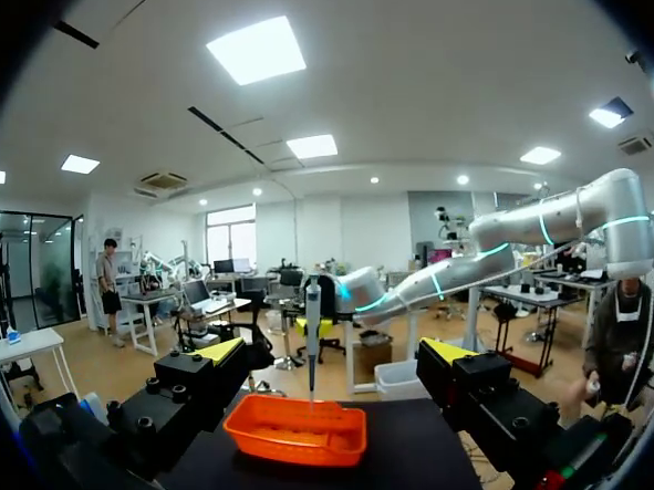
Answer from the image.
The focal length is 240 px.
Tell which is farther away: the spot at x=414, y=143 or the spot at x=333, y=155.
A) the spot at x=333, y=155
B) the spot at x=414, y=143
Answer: A
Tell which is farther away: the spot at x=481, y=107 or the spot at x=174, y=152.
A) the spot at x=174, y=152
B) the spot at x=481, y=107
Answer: A
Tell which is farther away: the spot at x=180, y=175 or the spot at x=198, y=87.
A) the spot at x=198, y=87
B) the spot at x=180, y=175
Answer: B
